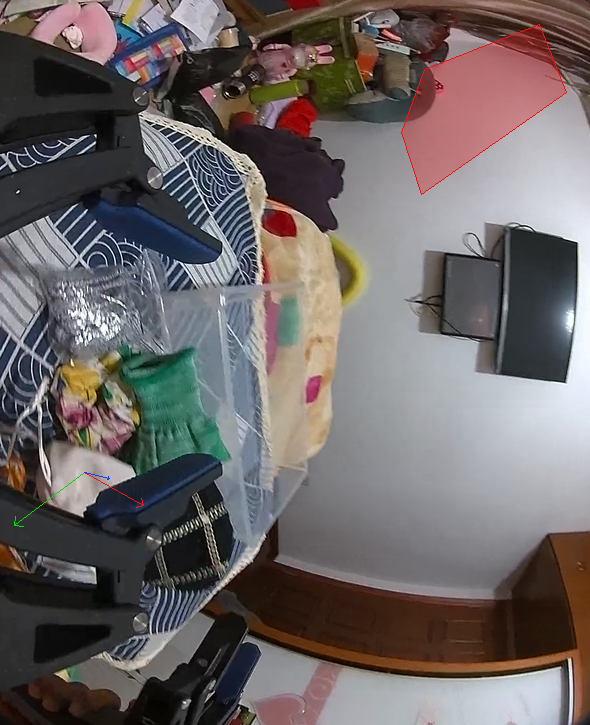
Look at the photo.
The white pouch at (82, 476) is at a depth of 14 cm.
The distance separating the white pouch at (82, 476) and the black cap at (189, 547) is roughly 12 cm.
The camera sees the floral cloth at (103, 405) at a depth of 18 cm.
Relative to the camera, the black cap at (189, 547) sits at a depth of 21 cm.
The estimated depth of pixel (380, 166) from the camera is 135 cm.
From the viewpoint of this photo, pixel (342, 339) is 166 cm away.
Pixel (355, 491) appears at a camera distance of 183 cm.
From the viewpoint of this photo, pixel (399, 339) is 153 cm away.
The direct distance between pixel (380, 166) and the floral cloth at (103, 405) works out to 168 cm.
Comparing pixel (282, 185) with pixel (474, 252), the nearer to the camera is pixel (282, 185).
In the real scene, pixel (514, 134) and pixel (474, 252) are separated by 78 cm, point to point.
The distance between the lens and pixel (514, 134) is 99 cm.
